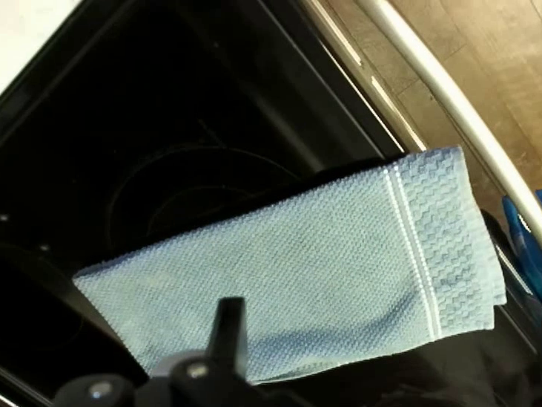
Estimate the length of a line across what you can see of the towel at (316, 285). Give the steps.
Actual span ≈ 38.4 cm
Opposite edges: (128, 349), (486, 229)
Span in the image = √((486 - 128)² + (349 - 229)²) = 378 px
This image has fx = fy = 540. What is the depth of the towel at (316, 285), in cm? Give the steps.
Depth = focal length · actual span / span in the image = 540 · 38.4 / 378 = 54.9 cm
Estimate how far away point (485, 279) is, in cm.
51.3
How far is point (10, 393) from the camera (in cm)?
66.5
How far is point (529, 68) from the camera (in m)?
1.387
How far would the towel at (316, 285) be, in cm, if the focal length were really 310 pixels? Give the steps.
Depth = focal length · actual span / span in the image = 310 · 38.4 / 378 = 31.5 cm
